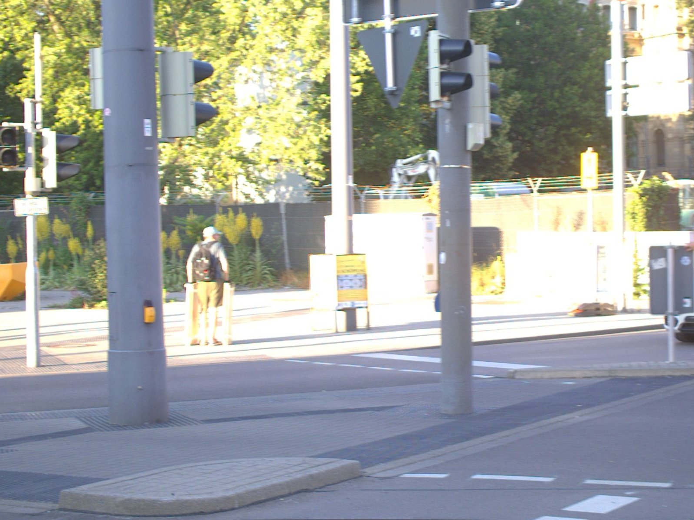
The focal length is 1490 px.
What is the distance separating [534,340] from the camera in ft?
73.8

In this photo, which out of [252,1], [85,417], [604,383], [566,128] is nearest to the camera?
[85,417]

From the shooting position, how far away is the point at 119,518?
8.08 metres

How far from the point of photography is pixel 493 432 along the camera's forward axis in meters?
11.6

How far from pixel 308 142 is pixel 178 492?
151 ft

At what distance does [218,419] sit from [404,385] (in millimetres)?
3091

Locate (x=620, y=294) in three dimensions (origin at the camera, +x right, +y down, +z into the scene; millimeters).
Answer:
(5054, 632, 27430)

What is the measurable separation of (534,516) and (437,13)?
6.15m

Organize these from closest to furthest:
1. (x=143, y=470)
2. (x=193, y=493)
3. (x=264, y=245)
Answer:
(x=193, y=493)
(x=143, y=470)
(x=264, y=245)

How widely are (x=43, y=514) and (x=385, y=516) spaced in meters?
1.96

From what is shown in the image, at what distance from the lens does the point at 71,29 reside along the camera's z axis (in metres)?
60.6

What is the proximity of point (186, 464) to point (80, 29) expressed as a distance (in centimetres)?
4912

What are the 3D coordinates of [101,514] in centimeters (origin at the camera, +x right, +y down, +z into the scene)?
(-135, 139, 819)

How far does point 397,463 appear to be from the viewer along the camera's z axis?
10043 mm

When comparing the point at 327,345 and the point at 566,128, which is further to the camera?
the point at 566,128

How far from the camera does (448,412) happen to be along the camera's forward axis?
512 inches

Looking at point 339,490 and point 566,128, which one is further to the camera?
point 566,128

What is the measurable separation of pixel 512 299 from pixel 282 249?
9.19 metres

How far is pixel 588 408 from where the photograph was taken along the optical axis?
13.1 meters

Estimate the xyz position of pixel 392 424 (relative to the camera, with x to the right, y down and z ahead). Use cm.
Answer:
(38, 136, 1230)

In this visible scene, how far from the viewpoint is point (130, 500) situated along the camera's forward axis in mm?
8237

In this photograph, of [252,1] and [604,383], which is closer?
[604,383]

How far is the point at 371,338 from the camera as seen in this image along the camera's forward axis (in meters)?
23.2
